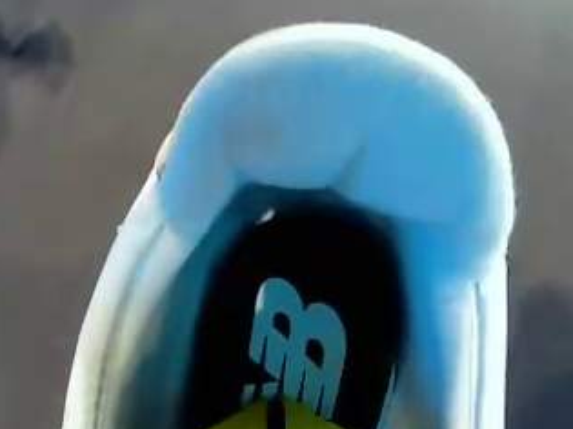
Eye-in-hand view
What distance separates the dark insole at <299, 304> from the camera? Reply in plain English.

The dark insole at <299, 304> sits about 0.107 m away.

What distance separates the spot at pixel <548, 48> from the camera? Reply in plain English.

The spot at pixel <548, 48> sits about 0.219 m away.

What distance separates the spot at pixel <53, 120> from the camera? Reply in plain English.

The spot at pixel <53, 120> sits about 0.161 m away.

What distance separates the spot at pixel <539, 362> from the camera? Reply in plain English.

The spot at pixel <539, 362> sits about 0.147 m away.

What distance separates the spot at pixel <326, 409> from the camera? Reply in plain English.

The spot at pixel <326, 409> sits about 0.103 m away.

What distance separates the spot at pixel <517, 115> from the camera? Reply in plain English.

The spot at pixel <517, 115> sits about 0.190 m away.

